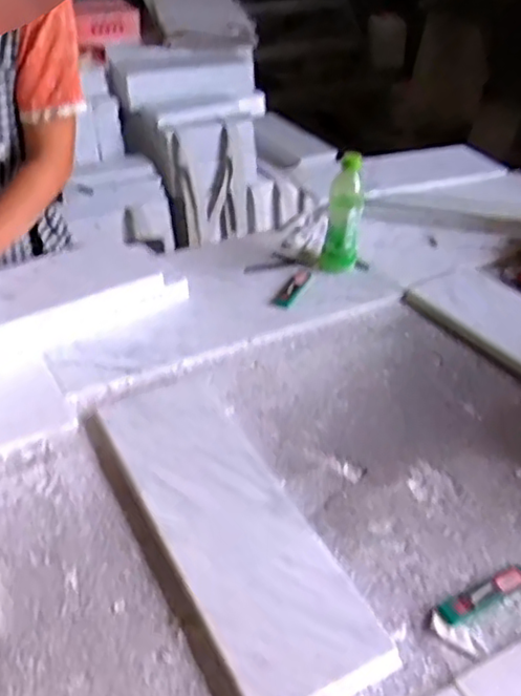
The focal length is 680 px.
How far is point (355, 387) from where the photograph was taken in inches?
38.79

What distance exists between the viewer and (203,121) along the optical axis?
2.211m

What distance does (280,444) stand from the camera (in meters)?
0.896

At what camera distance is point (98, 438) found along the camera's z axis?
0.879 metres

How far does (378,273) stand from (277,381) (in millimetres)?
359

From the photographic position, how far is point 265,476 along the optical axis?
0.835m

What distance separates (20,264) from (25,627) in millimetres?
693

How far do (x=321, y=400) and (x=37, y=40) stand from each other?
2.233 ft

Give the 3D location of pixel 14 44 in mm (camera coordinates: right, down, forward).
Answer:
(-373, -459, 1027)

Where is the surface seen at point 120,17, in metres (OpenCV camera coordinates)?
(-0.533, -1.252, 2.575)

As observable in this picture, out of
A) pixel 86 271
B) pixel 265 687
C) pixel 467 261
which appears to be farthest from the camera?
pixel 467 261

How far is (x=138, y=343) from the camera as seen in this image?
1031 mm

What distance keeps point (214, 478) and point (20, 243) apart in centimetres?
62.2

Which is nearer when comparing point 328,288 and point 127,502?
point 127,502

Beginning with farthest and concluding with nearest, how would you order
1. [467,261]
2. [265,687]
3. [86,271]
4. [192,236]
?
[192,236] → [467,261] → [86,271] → [265,687]

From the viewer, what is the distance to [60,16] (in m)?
1.022

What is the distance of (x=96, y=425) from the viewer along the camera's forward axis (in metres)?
0.891

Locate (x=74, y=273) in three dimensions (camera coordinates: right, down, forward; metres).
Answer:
(-0.299, -0.120, 1.097)

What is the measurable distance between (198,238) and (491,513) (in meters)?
1.640

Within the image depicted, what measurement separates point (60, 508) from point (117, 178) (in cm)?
159.7

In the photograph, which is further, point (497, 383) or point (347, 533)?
point (497, 383)

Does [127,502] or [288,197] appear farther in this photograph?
[288,197]

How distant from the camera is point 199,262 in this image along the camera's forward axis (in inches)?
46.73
